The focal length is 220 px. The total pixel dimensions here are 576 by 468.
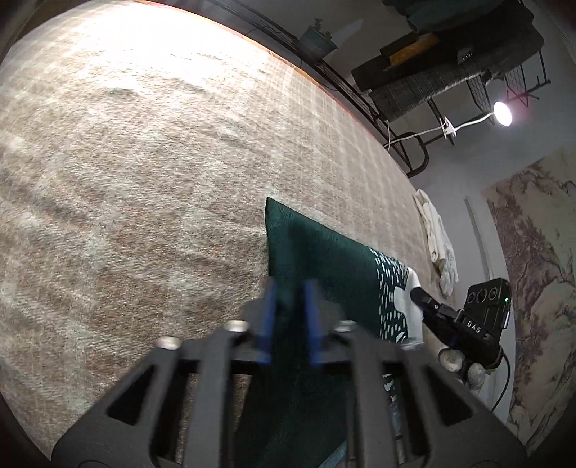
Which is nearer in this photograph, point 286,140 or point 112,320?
point 112,320

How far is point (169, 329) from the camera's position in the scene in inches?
3.33

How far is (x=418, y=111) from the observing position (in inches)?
45.31

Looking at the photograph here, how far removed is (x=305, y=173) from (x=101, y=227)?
0.16 m

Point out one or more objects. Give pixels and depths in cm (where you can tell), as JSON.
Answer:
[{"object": "lamp", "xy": [503, 113]}, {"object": "small garment", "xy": [324, 252]}, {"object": "crumpled white cloth", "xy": [439, 245], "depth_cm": 39.1}]

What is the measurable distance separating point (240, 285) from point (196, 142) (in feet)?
0.31

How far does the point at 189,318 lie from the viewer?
9.3 centimetres

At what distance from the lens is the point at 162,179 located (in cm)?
10.7

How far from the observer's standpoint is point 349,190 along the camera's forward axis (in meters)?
0.23

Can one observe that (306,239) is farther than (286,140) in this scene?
No

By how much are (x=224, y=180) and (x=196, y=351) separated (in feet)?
0.34

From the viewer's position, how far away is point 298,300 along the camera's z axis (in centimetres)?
13.2

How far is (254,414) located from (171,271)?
92 millimetres

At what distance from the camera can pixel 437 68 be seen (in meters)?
0.48

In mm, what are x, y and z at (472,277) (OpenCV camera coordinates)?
(989, 259, 856)

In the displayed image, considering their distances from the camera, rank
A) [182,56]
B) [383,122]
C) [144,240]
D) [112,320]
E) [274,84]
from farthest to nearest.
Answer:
[383,122] > [274,84] > [182,56] > [144,240] > [112,320]

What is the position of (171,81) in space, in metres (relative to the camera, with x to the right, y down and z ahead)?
(-0.092, -0.116, 0.129)

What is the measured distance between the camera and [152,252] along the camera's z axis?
9.2 centimetres
